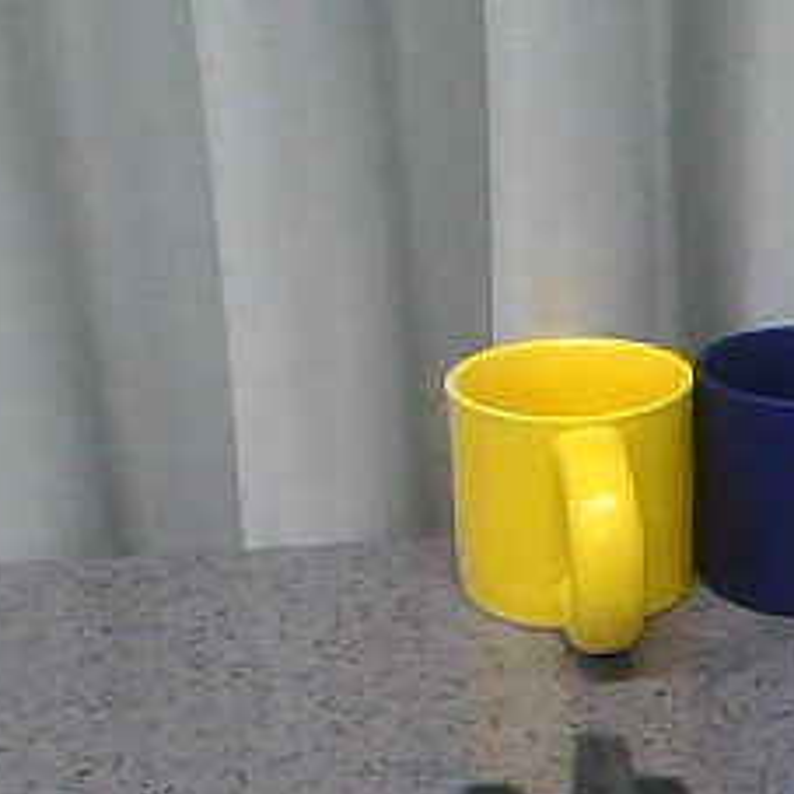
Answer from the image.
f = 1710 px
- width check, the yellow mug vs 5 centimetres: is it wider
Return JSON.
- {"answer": true}
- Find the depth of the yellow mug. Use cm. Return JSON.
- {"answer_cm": 56.9}
